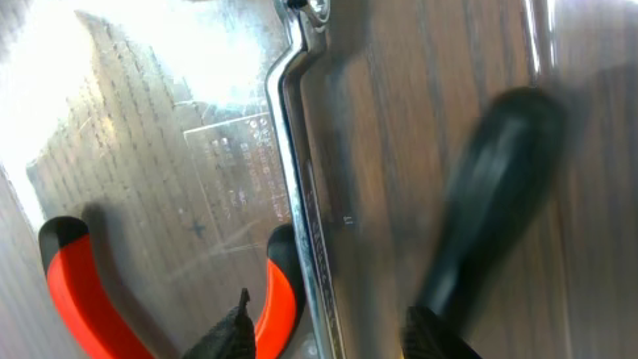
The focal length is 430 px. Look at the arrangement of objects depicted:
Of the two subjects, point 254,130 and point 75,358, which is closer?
point 254,130

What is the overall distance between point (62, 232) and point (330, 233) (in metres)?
0.08

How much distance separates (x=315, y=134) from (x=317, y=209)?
0.075 feet

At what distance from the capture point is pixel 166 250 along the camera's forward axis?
5.47 inches

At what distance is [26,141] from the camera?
13.4 centimetres

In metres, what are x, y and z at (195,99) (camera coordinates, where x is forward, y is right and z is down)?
(0.125, -0.036, -0.023)

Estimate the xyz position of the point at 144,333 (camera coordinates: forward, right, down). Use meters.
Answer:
(0.149, -0.061, 0.054)

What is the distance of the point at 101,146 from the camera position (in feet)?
0.43

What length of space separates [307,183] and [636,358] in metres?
0.12

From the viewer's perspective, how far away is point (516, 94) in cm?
11.5

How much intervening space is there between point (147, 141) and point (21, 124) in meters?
0.04

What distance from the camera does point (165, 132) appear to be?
0.421 ft

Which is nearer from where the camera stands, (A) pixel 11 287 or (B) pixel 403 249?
(B) pixel 403 249

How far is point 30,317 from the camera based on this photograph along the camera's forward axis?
0.504 ft

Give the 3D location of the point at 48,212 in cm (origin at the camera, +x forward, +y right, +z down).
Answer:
(14.0, -8.8, 1.1)

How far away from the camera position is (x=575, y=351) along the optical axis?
13.5 cm

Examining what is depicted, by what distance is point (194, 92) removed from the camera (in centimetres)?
12.4

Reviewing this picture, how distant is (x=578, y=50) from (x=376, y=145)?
0.06 metres

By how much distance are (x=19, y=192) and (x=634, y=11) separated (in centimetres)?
18.8

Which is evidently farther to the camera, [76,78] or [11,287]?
[11,287]

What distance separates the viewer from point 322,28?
11.5 cm
